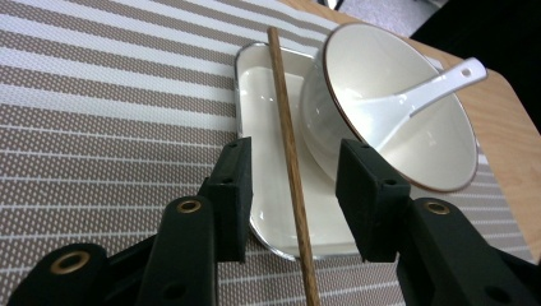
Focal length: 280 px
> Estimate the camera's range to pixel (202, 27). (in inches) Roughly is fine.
It's about 8 in away.
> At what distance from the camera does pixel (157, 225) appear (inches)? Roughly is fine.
It's about 5 in away.
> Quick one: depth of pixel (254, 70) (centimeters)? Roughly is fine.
It's about 20 cm away.
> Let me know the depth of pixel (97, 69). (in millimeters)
Depth: 157 mm.
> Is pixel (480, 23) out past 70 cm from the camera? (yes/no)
yes
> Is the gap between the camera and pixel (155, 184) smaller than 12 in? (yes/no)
yes
